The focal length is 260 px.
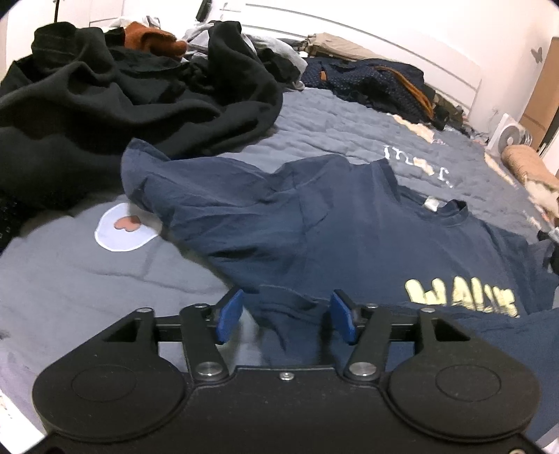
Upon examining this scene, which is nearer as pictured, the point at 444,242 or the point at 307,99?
the point at 444,242

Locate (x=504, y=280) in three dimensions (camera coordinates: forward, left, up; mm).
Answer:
(298, -345, -80)

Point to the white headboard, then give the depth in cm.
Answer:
[401, 45], 127.5 cm

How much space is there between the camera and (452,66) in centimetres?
128.4

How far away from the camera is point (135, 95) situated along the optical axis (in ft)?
0.935

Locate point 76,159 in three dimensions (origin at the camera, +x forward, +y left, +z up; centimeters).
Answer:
(18.2, 20.0, 6.7)

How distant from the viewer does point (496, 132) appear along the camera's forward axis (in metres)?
1.303

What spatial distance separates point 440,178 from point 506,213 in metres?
0.241

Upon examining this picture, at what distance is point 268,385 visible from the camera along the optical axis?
0.056 m

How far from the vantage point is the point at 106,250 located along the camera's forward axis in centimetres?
18.7

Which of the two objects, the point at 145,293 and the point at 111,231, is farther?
the point at 111,231

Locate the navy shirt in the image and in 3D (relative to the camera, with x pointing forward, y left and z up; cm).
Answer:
(332,224), at (27.2, -4.9, 0.6)

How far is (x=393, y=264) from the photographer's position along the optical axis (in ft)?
0.844

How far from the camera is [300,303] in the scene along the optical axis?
0.549ft

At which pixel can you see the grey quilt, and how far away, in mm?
(87,286), 160 mm

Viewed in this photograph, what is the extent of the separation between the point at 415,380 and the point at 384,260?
0.719ft

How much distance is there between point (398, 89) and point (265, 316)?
36.56 inches

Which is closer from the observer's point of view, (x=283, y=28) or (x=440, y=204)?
(x=440, y=204)

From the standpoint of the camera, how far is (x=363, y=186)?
0.339m

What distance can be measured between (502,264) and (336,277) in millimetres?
349
